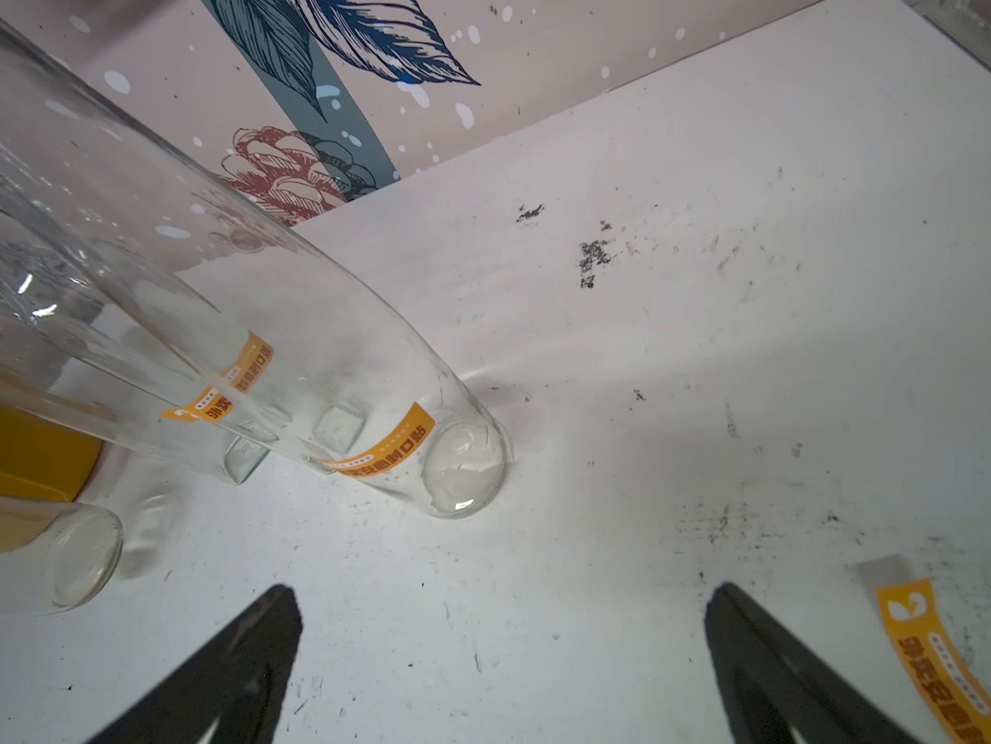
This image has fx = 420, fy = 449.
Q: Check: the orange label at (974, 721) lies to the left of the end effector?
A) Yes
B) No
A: B
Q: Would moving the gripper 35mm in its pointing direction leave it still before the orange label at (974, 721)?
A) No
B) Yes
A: A
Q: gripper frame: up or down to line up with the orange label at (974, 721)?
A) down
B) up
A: A
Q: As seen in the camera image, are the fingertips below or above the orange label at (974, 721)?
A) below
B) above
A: B
